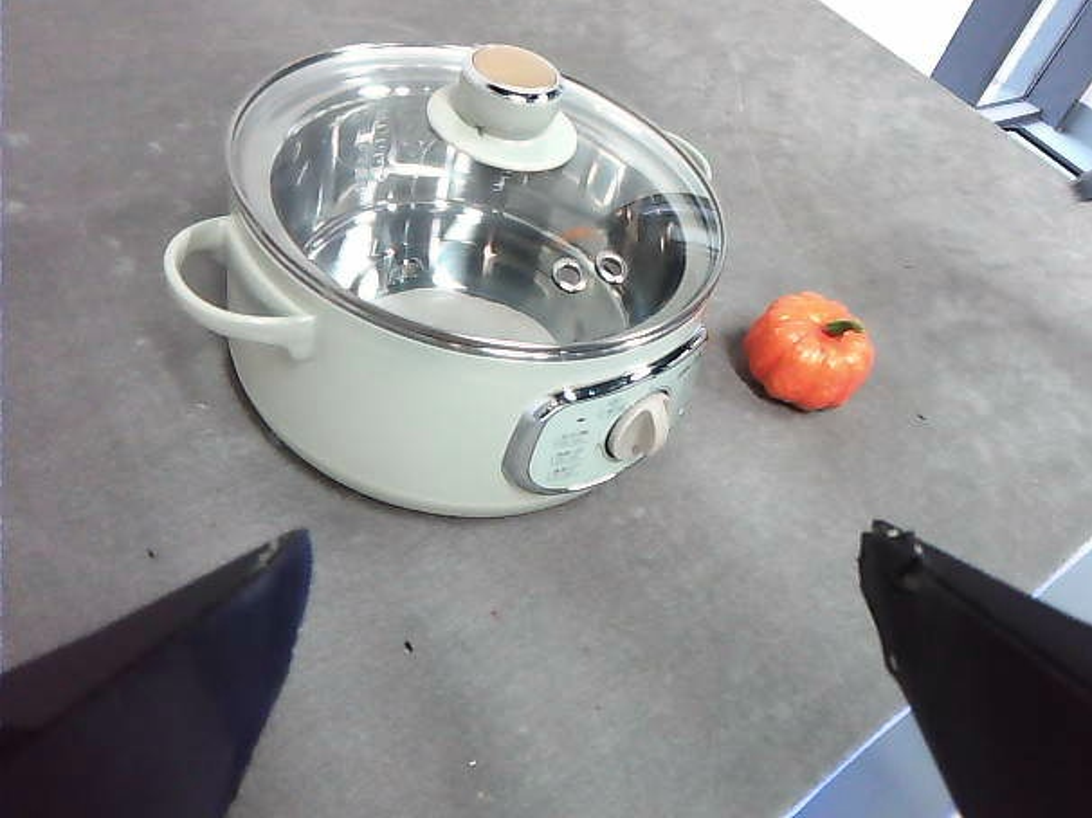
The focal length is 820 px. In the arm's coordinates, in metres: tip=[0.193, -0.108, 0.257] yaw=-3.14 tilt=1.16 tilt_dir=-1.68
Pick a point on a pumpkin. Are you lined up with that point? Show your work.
Pumpkin: at (809, 348)
Spot straight below the gripper: below the picture
Gap right in the picture ≈ 0.191 m
Gap up in the picture ≈ 0.309 m
Picture right, in the arm's axes = (cos(yaw), sin(yaw)) = (cos(-3.14), sin(-3.14)) = (-1.000, -0.002)
Picture up, in the arm's axes = (-sin(yaw), cos(yaw)) = (0.002, -1.000)
Move = gap right × picture right + gap up × picture up = 0.191 × (-1.000, -0.002) + 0.309 × (0.002, -1.000) = (-0.190, -0.309) m
New position = tip + move = (0.193, -0.108) + (-0.190, -0.309) = (0.003, -0.417) m
Length of the move = √((-0.190)² + (-0.309)²) = 0.363 m
Lined up (within 0.02 m)? 0.363 ≥ 0.02, so no
